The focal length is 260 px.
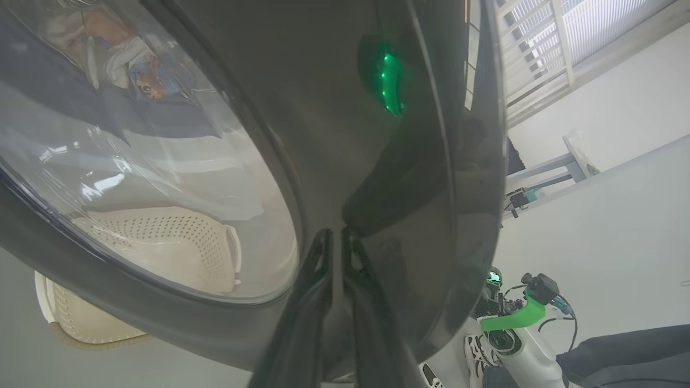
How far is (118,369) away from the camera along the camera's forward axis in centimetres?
46.1

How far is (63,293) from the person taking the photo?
459 mm

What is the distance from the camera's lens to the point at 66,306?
1.493 feet

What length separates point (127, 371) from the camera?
0.470 m

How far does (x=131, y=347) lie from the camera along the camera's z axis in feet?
1.610

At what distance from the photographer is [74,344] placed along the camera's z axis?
43.7 cm

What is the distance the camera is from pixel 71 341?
43.7 cm
